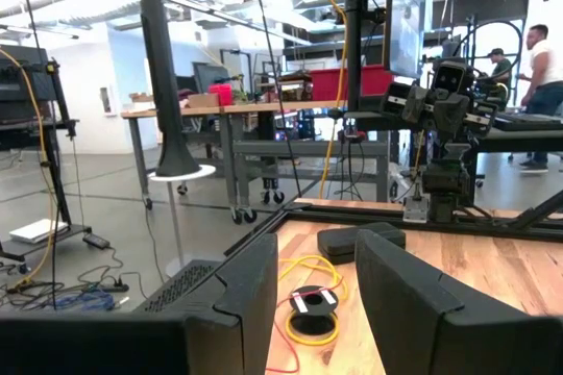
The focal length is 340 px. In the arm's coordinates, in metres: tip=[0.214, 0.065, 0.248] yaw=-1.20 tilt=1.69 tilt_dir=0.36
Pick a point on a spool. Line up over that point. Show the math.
Spool: pixel (313, 318)
Spot straight below the gripper: below the image
Error right in the image ≈ 0.015 m
Error up in the image ≈ 0.288 m
Image right, in the arm's axes = (cos(yaw), sin(yaw)) = (cos(-1.20), sin(-1.20)) = (0.362, -0.932)
Image up, in the arm's axes = (-sin(yaw), cos(yaw)) = (0.932, 0.362)
Move = error right × image right + error up × image up = 0.015 × (0.362, -0.932) + 0.288 × (0.932, 0.362) = (0.274, 0.090) m
Target = tip + move = (0.214, 0.065) + (0.274, 0.090) = (0.488, 0.155) m
Distance to move = √(0.274² + 0.090²) = 0.288 m
Lined up before moving (within 0.02 m)? 0.288 ≥ 0.02, so no
